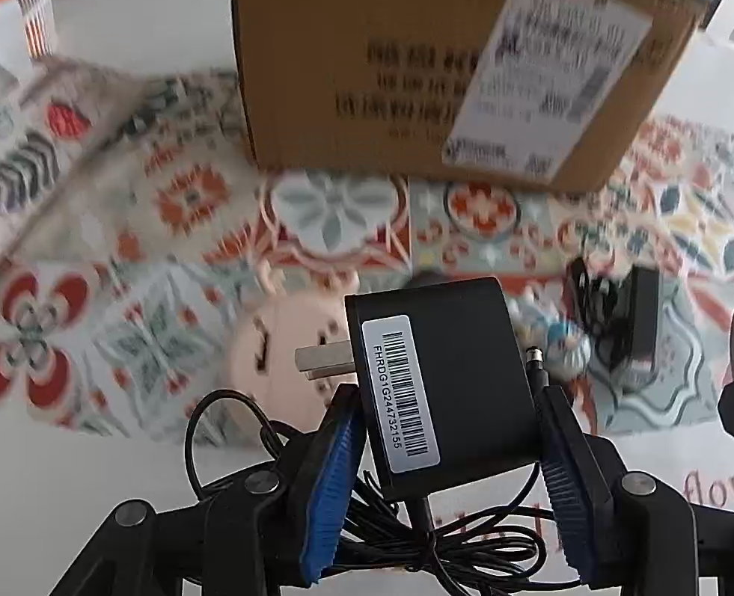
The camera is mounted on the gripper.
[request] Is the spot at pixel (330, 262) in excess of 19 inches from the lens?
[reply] No
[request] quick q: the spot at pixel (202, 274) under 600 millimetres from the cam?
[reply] Yes
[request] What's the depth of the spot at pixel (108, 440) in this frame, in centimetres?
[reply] 20.4 centimetres
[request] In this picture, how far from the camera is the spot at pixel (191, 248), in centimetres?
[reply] 26.0 centimetres
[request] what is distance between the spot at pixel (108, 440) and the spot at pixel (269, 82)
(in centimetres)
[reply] 20.4 centimetres
